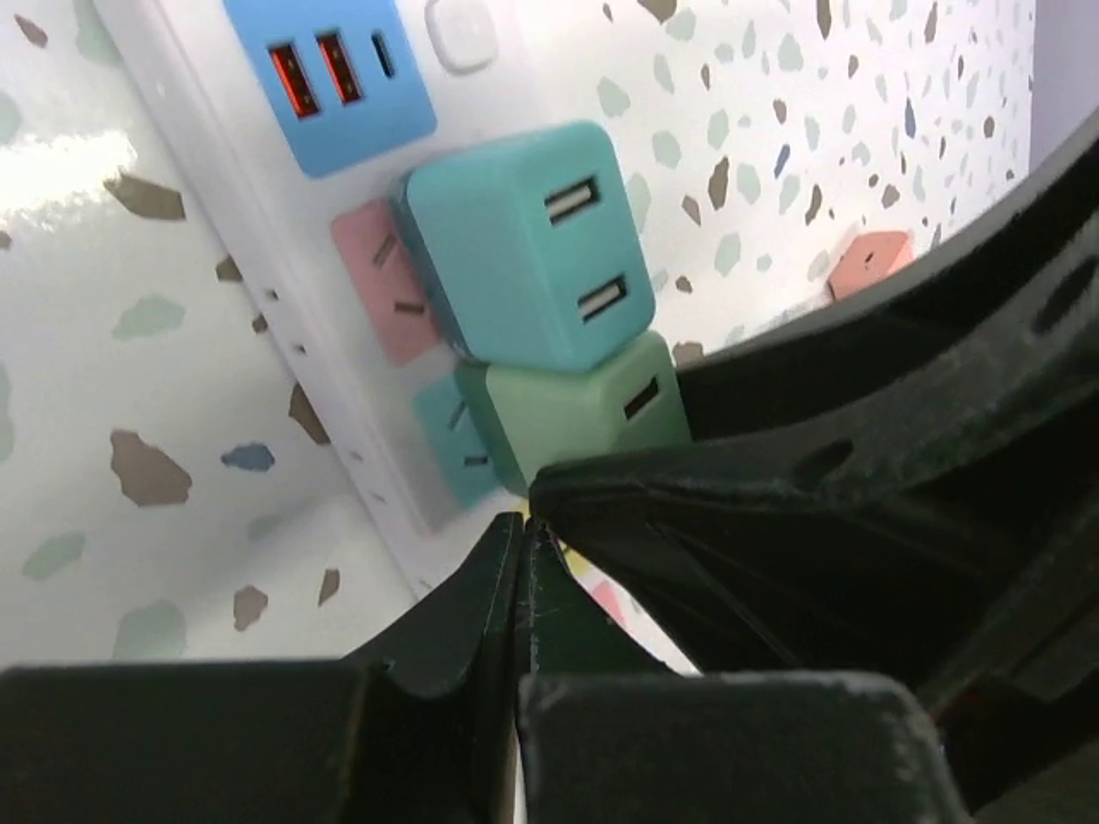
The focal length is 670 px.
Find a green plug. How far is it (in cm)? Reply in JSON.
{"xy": [576, 412], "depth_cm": 12.9}
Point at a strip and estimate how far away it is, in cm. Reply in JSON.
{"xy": [498, 95], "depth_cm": 15.7}
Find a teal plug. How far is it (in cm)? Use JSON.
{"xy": [516, 249], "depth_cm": 11.4}
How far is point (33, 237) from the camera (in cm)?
12.7
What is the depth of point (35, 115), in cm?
12.4
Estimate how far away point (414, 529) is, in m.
0.159
